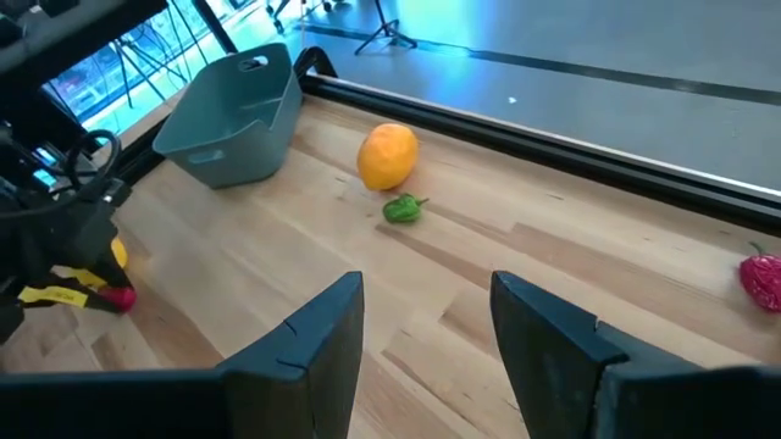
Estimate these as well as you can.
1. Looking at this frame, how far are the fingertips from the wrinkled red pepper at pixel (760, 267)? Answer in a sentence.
The distance separating the wrinkled red pepper at pixel (760, 267) from the fingertips is 27.3 cm.
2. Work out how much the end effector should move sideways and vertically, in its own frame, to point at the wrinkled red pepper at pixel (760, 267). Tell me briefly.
Go 22.8 cm to the right and 6.4 cm down.
